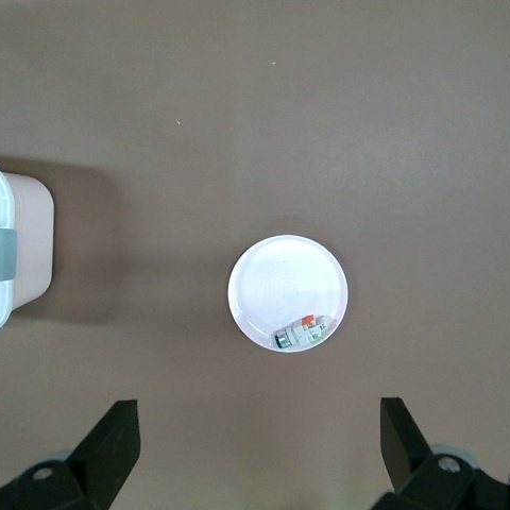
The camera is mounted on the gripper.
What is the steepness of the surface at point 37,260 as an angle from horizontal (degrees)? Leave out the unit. 78
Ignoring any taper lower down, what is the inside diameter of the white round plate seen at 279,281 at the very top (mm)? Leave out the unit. 168
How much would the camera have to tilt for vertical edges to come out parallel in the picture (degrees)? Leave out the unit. 80
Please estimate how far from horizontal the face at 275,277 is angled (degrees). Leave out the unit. 1
